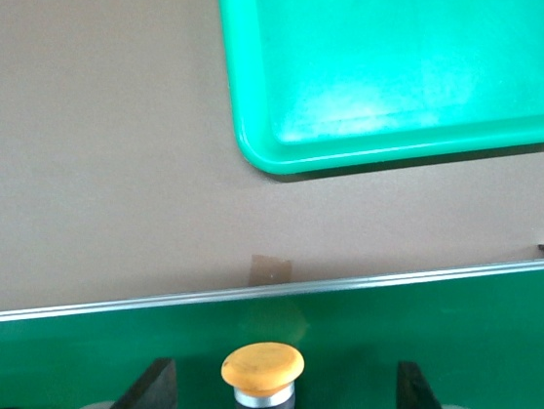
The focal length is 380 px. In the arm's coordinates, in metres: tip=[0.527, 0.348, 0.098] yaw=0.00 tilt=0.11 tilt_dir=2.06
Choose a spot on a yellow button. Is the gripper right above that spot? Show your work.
Yellow button: pixel (260, 368)
Going straight down, the gripper lands at: (290, 368)
Offset right in the image ≈ -0.013 m
Offset up in the image ≈ 0.000 m
Image right, in the arm's axes = (cos(yaw), sin(yaw)) = (cos(0.00), sin(0.00)) = (1.000, 0.000)
Image up, in the arm's axes = (-sin(yaw), cos(yaw)) = (0.000, 1.000)
Move = offset right × image right + offset up × image up = -0.013 × (1.000, 0.000) + 0.000 × (0.000, 1.000) = (-0.013, 0.000) m
Target = tip + move = (0.527, 0.348) + (-0.013, 0.000) = (0.514, 0.348) m
Length of the move = √((-0.013)² + 0.000²) = 0.013 m
Lined up (within 0.02 m)? 0.013 < 0.02, so yes
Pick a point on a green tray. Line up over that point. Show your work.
Green tray: pixel (343, 82)
Going straight down, the gripper lands at: (290, 368)
Offset right in the image ≈ 0.028 m
Offset up in the image ≈ 0.161 m
Image right, in the arm's axes = (cos(yaw), sin(yaw)) = (cos(0.00), sin(0.00)) = (1.000, 0.000)
Image up, in the arm's axes = (-sin(yaw), cos(yaw)) = (0.000, 1.000)
Move = offset right × image right + offset up × image up = 0.028 × (1.000, 0.000) + 0.161 × (0.000, 1.000) = (0.028, 0.161) m
Target = tip + move = (0.527, 0.348) + (0.028, 0.161) = (0.555, 0.509) m
Length of the move = √(0.028² + 0.161²) = 0.163 m
Lined up to begin with (within 0.02 m)? 0.163 ≥ 0.02, so no
